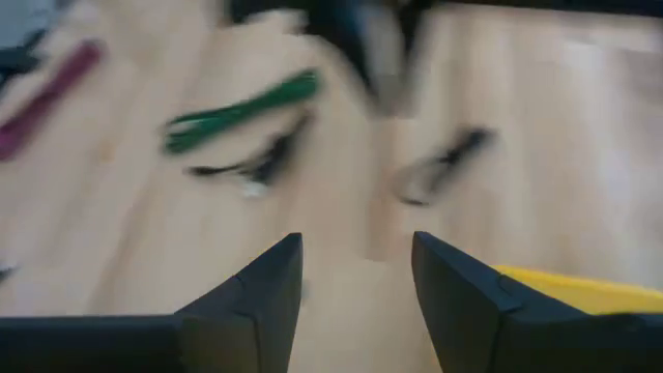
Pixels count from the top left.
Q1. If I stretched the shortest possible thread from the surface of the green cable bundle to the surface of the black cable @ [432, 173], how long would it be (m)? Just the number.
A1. 0.12

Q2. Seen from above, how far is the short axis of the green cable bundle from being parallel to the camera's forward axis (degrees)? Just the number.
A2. 22

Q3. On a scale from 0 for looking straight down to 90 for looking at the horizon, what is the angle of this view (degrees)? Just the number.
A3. 27

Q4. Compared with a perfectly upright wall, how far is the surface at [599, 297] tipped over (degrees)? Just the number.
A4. 26

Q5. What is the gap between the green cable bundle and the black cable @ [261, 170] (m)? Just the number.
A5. 0.02

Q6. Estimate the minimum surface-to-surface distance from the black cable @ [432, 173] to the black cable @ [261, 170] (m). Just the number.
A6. 0.09

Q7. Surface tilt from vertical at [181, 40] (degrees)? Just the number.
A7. 90

